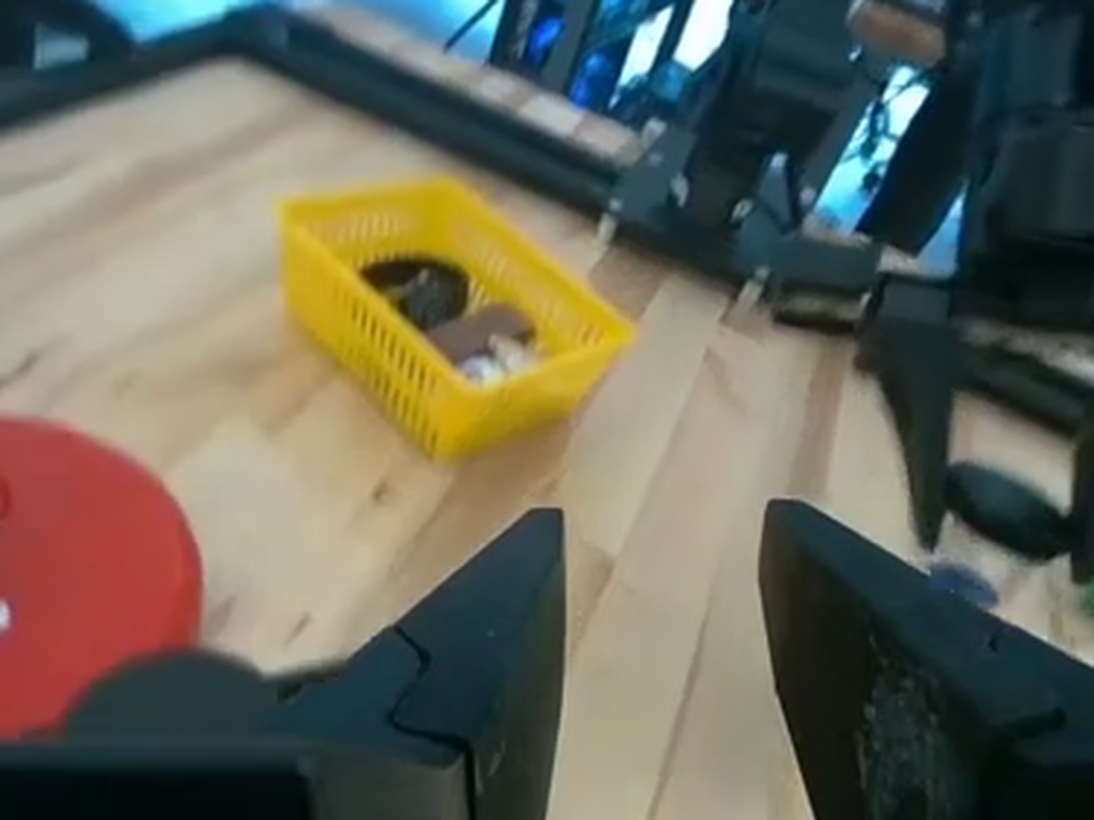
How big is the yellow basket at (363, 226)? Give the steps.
Physical size ≈ 15.8 cm
Opposite edges: (337, 195), (557, 416)
Apparent size = sqrt((557 - 337)^2 + (416 - 195)^2) = 312 px
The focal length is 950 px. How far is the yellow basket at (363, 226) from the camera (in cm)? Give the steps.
Distance = focal length * physical size / apparent size = 950 * 15.8 / 312 = 48.1 cm
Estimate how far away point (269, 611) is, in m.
0.338
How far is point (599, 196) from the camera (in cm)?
66.2
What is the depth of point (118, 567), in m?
0.300
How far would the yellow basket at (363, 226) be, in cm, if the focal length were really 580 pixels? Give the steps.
Distance = focal length * physical size / apparent size = 580 * 15.8 / 312 = 29.4 cm
